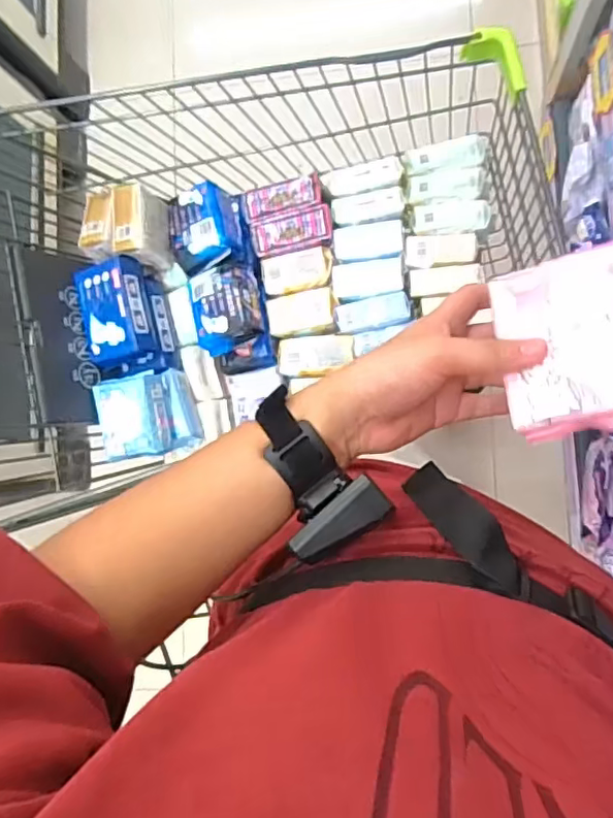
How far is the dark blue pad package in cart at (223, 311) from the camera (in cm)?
98.4
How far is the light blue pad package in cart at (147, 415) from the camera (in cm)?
93.8
